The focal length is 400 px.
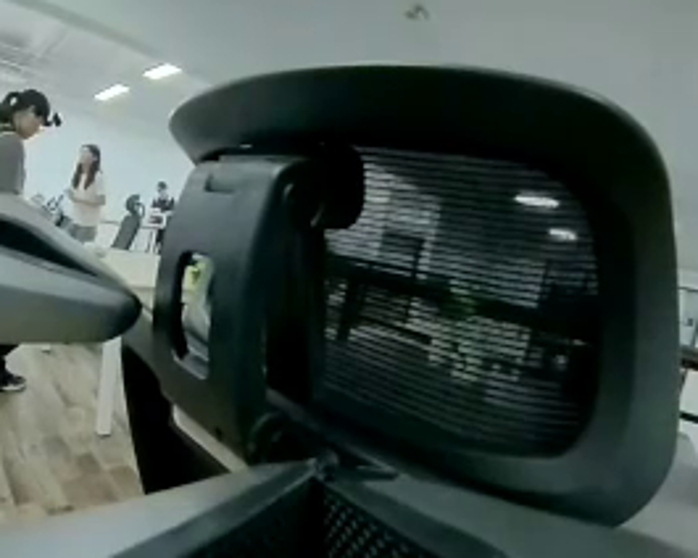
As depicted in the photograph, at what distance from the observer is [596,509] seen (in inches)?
5.52

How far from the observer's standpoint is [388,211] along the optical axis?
164mm

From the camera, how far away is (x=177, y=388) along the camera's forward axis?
15.6cm

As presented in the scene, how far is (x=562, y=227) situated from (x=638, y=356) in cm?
6.2

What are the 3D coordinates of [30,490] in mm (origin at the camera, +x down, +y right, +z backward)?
(792, -1144, -1097)

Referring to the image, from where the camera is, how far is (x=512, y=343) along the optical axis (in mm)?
159

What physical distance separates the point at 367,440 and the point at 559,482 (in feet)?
0.277

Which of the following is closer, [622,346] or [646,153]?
[646,153]

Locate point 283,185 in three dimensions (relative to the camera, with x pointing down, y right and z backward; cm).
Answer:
(-3.2, -2.3, -13.4)

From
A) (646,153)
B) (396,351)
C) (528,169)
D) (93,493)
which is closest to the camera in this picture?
(646,153)

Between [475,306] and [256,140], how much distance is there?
0.379 ft

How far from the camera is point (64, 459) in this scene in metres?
1.343

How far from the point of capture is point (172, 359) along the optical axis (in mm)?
154

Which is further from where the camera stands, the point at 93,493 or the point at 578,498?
the point at 93,493

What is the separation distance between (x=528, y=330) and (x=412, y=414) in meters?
0.064

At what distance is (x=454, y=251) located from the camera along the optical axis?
160mm

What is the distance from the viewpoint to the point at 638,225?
0.126 meters

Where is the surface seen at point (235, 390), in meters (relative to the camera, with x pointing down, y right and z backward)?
(0.039, -0.039, -0.133)

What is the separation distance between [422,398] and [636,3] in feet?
11.843

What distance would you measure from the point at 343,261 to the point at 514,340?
0.263 feet

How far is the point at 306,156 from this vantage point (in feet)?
0.476

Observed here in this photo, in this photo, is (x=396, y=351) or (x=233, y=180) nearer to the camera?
(x=233, y=180)

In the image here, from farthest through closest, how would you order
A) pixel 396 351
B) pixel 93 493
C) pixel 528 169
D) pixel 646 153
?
pixel 93 493 → pixel 396 351 → pixel 528 169 → pixel 646 153
